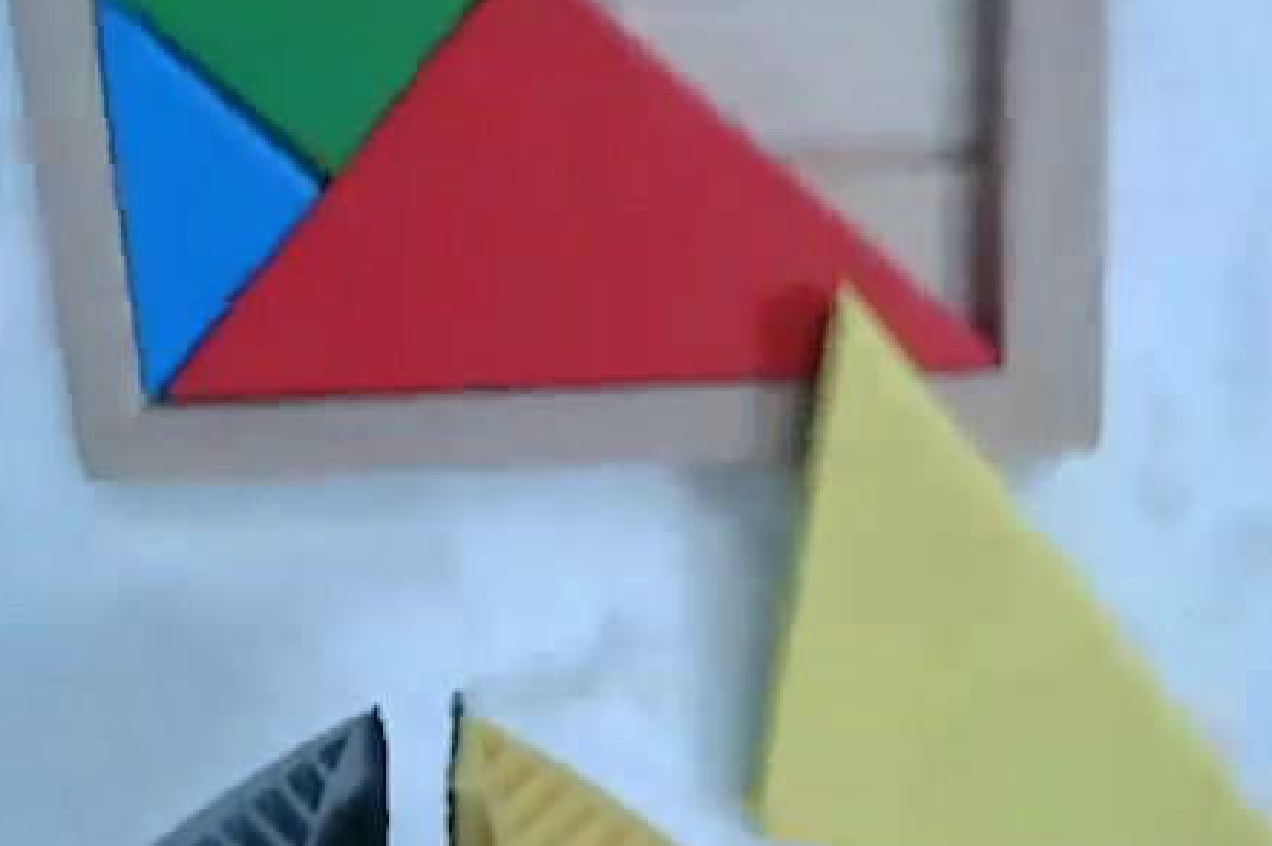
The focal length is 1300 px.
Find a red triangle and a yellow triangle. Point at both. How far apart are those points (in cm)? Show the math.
Red triangle: at (551, 223), depth ≈ 15.7 cm
Yellow triangle: at (965, 720), depth ≈ 15.9 cm
Offset in the image plane ≈ 7.9 cm
Depth offset = 15.9 − 15.7 = 0.2 cm
Total distance = √(offset in the image plane² + depth offset²) = √(7.9² + 0.2²) = 7.9 cm
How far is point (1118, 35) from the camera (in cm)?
14.1
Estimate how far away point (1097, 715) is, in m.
0.156
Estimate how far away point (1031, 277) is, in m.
0.146
